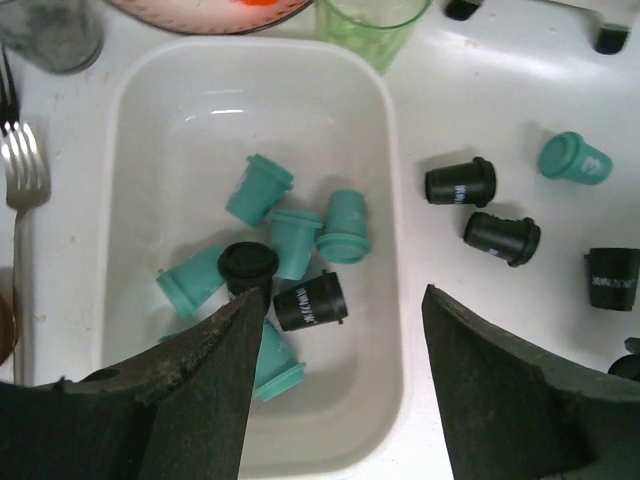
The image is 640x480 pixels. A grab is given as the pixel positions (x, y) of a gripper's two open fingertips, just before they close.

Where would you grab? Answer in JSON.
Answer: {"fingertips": [[221, 228], [296, 165]]}

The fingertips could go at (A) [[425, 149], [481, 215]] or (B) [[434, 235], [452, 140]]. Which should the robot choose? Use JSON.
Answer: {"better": "B", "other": "blocked"}

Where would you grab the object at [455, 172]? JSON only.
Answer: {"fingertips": [[400, 188], [503, 184]]}

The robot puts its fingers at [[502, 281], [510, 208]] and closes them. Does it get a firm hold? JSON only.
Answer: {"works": true}

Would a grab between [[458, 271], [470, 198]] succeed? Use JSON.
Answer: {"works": false, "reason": "blocked"}

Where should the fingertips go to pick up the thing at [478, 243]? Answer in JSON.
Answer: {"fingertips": [[483, 289], [505, 192]]}

